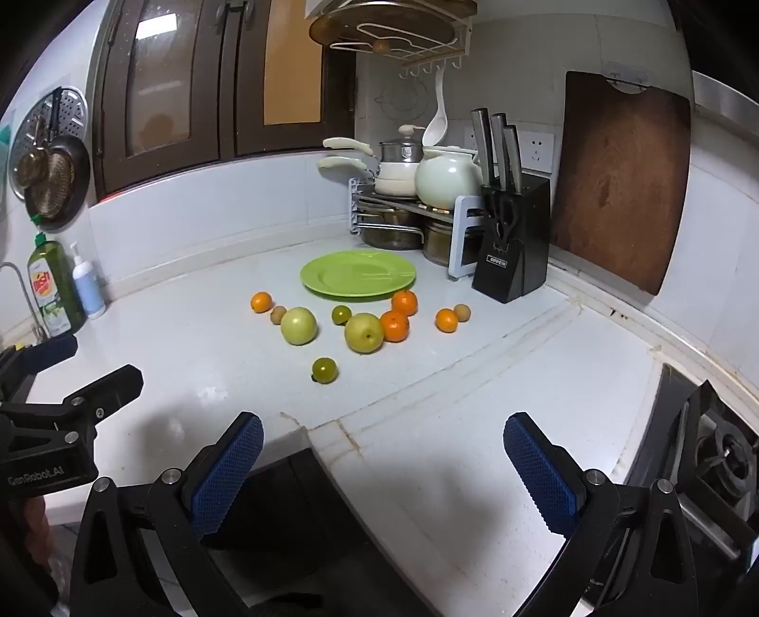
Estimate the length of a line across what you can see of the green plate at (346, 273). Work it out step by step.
Physical size ≈ 22.1 cm
Opposite edges: (300, 274), (415, 274)
Size in the image = 415 - 300 = 115 px
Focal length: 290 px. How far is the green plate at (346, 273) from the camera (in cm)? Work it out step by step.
Depth = focal length * physical size / size in the image = 290 * 22.1 / 115 = 55.7 cm
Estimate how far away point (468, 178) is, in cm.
48.5
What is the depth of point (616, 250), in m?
0.403
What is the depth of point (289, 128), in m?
0.647
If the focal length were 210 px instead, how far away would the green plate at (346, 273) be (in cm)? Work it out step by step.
Depth = focal length * physical size / size in the image = 210 * 22.1 / 115 = 40.4 cm
